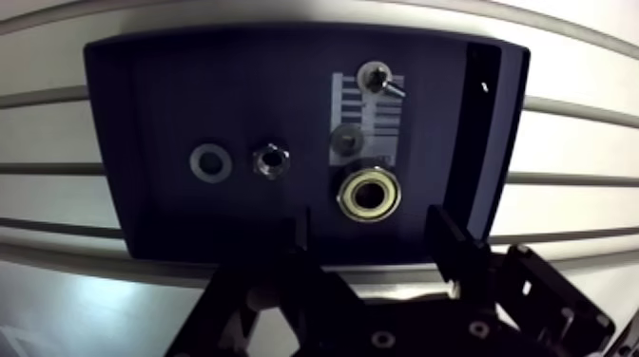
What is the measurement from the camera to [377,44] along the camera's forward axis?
16.5 centimetres

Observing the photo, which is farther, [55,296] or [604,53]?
[55,296]

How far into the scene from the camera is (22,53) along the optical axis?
16.5 centimetres

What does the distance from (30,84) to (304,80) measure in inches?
6.75

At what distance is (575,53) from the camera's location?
0.545ft

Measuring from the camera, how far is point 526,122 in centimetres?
18.9

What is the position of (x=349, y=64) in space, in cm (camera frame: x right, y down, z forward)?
(2.1, -5.7, 16.9)

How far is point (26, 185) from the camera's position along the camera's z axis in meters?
0.209

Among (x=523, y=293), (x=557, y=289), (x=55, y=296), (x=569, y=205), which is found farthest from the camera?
(x=55, y=296)

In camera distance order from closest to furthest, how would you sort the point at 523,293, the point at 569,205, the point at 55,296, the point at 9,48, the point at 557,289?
the point at 557,289, the point at 523,293, the point at 9,48, the point at 569,205, the point at 55,296

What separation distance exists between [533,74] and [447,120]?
6.4cm

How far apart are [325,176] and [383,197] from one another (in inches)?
1.32

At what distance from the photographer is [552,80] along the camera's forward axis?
0.575 feet

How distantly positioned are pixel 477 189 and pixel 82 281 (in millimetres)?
277

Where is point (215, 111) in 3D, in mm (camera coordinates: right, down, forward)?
(-46, -36, 181)

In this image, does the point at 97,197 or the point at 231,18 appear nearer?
the point at 231,18

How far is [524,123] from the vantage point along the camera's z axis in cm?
18.9

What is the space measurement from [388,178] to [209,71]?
0.107 m

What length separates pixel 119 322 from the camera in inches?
10.08

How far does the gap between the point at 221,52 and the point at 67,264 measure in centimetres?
20.2

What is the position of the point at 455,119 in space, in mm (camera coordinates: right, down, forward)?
(80, -34, 182)

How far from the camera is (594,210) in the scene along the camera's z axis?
0.220 m

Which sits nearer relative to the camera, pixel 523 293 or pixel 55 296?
pixel 523 293
